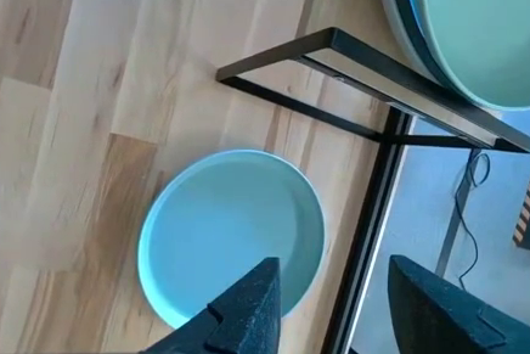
[INFO] the pale blue plate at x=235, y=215 offset left or right of the gripper: left: 2.9 inches
[INFO] the pale blue plate approach depth from the gripper tips: 10.2 inches
